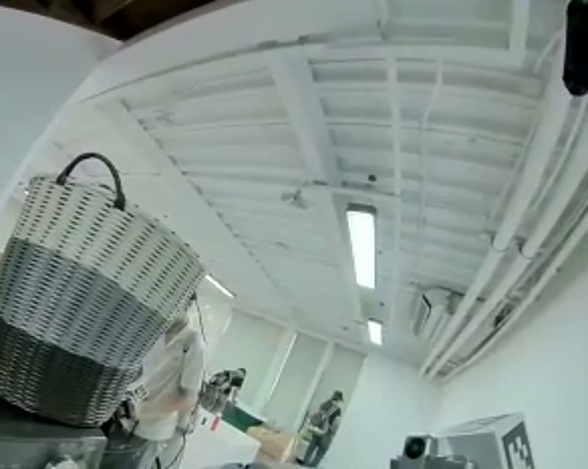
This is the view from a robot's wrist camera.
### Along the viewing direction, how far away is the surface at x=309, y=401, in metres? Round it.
Its depth is about 4.72 m.

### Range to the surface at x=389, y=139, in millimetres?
Roughly 1905 mm from the viewpoint.

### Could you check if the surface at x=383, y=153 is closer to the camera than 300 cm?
Yes

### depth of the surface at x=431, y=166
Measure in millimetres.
It's about 1927 mm away.

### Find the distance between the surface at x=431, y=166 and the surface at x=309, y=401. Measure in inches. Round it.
171 in or so.

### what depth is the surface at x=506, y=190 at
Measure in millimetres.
Maybe 1775 mm.

